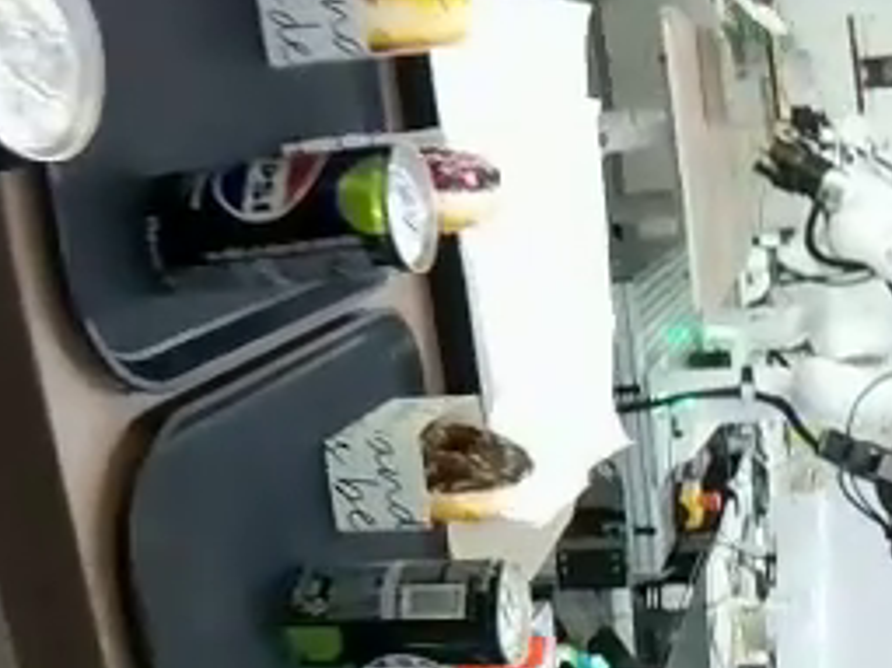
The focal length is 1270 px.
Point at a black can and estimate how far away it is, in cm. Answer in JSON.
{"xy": [306, 215], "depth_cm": 48.4}
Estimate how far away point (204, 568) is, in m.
0.54
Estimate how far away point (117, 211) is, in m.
0.49
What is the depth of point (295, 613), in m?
0.61
